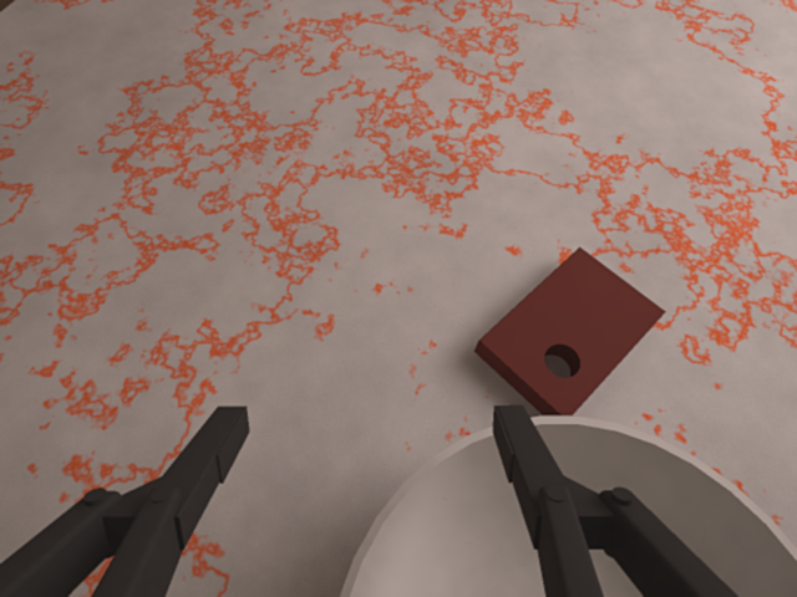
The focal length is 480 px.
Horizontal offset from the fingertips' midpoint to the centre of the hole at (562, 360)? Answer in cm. 9.9
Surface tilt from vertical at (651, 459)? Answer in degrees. 18
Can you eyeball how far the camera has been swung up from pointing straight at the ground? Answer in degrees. 28
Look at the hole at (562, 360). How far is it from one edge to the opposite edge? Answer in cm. 1.7
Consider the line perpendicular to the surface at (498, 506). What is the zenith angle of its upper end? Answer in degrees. 42
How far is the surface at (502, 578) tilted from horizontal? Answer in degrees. 3
